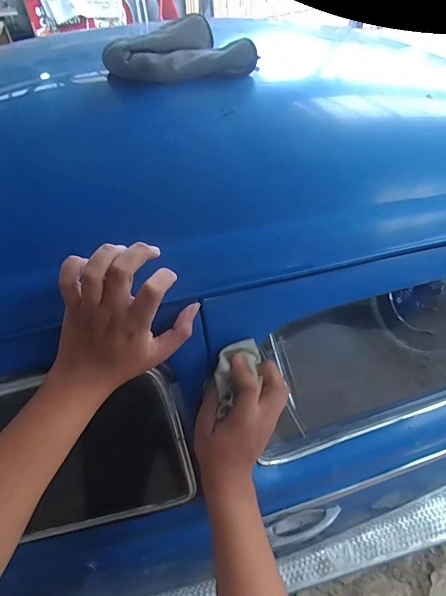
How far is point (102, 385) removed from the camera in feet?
1.146

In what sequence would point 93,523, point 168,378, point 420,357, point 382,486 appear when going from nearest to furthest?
point 168,378
point 93,523
point 382,486
point 420,357

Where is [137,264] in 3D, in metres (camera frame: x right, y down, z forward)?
(-0.073, -0.028, 0.309)

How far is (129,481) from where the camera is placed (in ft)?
3.365

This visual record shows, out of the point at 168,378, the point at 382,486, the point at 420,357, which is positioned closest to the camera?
the point at 168,378

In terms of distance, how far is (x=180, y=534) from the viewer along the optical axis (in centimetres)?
62.5

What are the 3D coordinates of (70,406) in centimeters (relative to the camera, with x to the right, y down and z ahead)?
(-14.2, 10.1, 33.6)

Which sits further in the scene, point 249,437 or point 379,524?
point 379,524

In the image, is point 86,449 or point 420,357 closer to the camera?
point 86,449

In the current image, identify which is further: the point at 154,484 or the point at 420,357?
the point at 420,357

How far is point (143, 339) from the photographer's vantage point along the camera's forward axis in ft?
1.116

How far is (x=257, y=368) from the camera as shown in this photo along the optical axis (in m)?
0.408

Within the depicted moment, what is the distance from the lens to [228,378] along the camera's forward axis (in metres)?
0.395

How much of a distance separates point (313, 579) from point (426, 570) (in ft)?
1.453

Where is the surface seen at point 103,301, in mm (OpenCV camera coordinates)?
(-104, 3, 314)

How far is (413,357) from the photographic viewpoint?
2148 millimetres

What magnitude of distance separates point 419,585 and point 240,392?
1293 mm

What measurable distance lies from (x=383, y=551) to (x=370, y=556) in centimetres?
4.4

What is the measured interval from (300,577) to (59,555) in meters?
0.787

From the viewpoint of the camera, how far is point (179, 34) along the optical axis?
0.513 metres

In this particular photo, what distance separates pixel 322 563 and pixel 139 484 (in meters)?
0.587

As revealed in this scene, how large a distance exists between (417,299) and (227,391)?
2435mm

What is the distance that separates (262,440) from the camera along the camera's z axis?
1.340 ft
